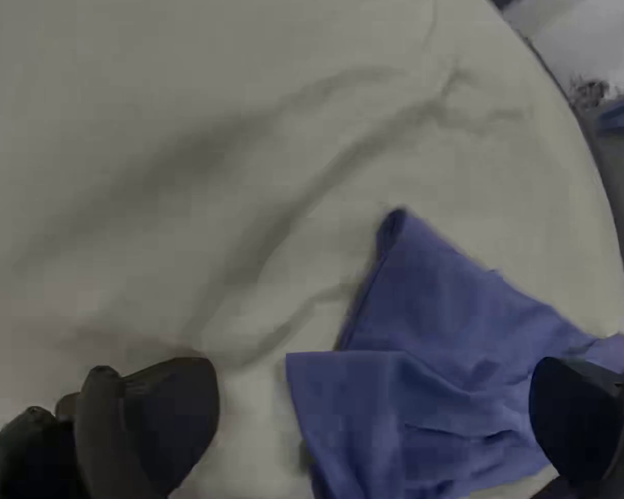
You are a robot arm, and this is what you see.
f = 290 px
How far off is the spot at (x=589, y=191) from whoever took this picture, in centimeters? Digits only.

47.3

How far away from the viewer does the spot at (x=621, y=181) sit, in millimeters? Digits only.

689

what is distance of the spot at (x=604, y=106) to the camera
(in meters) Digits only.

0.764

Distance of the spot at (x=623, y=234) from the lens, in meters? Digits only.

0.657

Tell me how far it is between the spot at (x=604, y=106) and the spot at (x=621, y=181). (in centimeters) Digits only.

43.6

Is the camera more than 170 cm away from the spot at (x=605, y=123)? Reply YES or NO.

NO.

